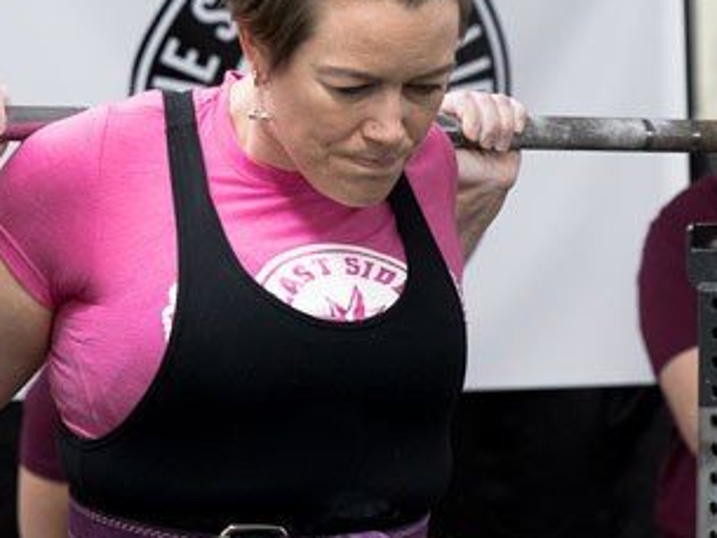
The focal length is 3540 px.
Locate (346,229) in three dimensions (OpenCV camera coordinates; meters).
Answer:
(-0.01, -0.04, 3.16)

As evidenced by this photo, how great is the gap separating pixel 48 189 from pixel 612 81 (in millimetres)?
2394

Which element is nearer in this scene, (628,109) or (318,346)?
(318,346)

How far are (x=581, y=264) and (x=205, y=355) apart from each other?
244cm

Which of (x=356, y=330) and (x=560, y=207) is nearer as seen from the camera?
(x=356, y=330)

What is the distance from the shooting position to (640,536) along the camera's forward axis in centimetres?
559

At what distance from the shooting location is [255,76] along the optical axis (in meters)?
3.10

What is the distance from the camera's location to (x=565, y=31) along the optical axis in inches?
211

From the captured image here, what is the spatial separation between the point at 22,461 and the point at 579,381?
1.32 meters

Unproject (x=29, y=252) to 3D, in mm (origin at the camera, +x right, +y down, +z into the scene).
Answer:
(-291, -14, 3123)

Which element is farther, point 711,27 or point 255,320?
point 711,27

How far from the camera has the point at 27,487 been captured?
433 centimetres

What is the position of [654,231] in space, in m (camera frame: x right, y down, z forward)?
(0.40, -0.05, 4.79)

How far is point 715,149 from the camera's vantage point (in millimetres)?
3517

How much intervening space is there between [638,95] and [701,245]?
1950 mm

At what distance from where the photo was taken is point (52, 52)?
5.00 meters

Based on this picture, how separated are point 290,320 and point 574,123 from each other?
588 millimetres

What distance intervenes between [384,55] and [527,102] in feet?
7.80

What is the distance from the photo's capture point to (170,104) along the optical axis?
10.5 ft

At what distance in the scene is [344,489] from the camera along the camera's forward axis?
10.1ft

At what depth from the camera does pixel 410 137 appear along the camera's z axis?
3.02 meters
